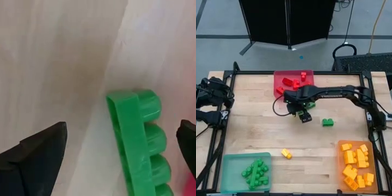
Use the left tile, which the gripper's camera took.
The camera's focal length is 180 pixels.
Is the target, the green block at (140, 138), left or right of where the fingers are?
right

